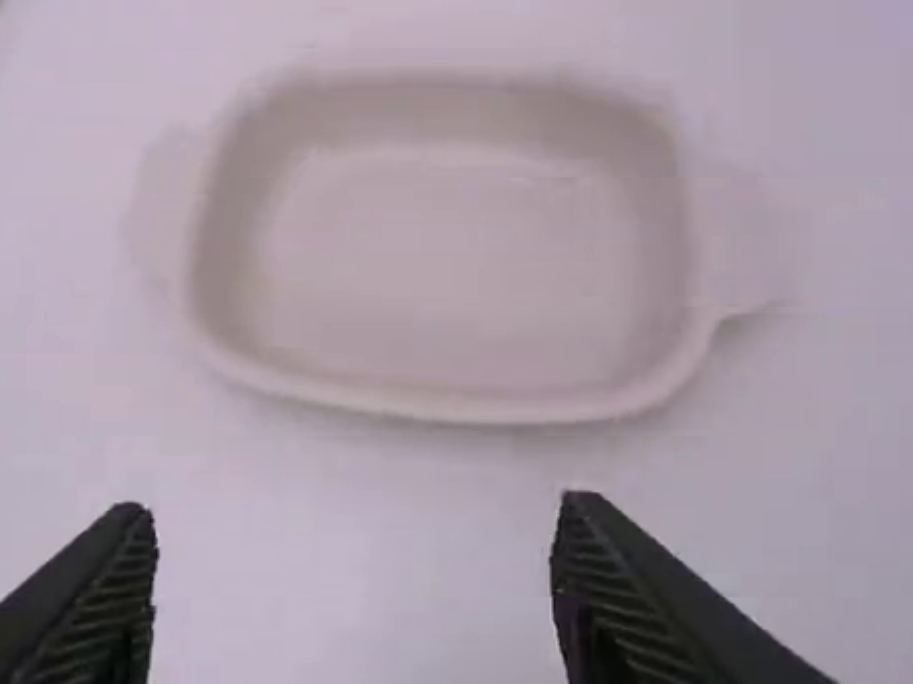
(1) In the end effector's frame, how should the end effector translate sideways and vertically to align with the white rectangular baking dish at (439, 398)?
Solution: 3cm right; 9cm down
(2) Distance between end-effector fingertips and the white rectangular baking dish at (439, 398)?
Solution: roughly 18cm
